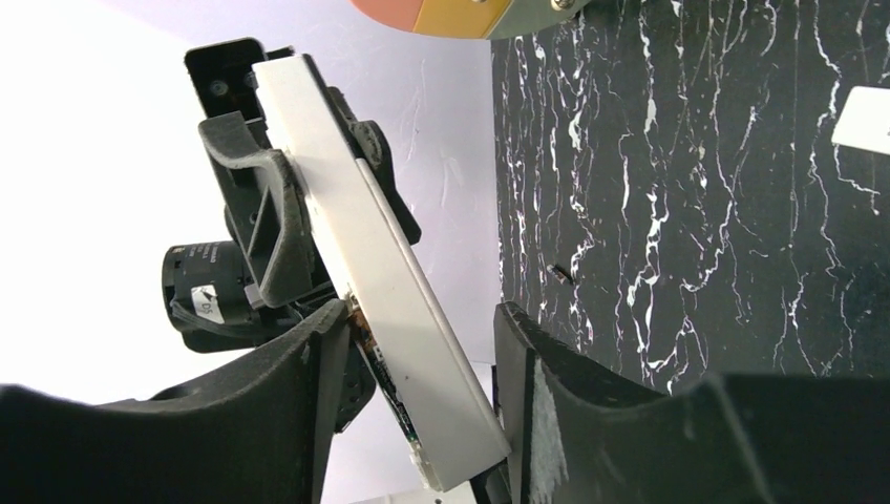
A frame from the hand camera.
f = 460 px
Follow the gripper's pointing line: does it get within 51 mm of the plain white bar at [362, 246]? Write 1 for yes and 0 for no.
1

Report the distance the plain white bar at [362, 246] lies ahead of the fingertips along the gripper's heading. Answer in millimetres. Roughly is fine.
6 mm

